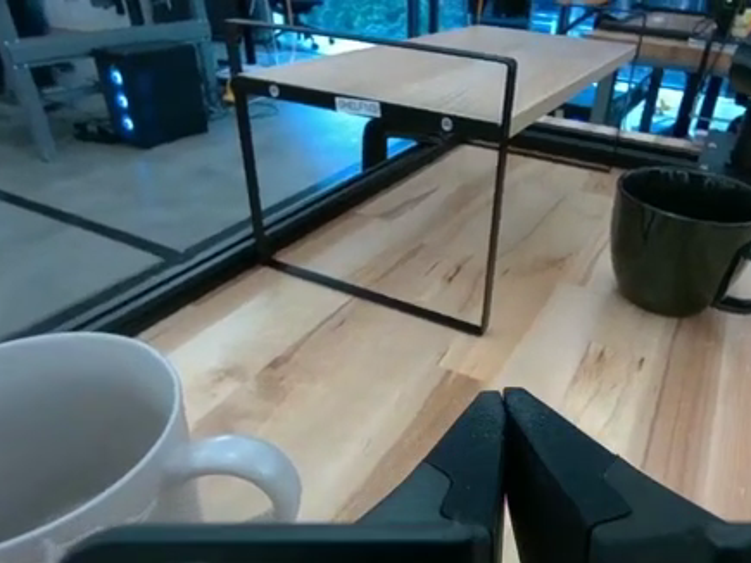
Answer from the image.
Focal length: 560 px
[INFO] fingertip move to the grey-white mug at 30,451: left 7.2 inches, down 2.9 inches and forward 3.8 inches
